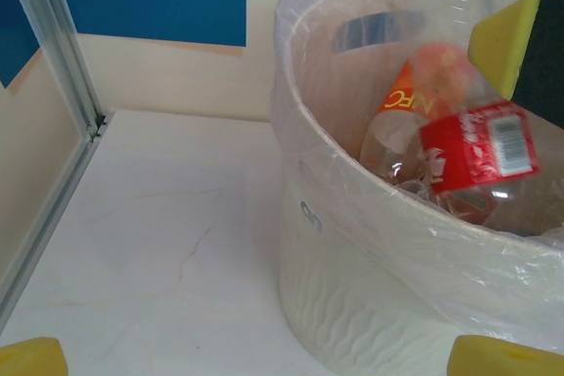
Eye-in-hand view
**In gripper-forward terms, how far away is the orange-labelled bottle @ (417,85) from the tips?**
approximately 9.4 in

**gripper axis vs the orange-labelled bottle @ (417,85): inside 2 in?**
nope

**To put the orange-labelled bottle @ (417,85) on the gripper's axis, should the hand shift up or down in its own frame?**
up

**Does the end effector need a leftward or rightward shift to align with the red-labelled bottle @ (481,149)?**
right

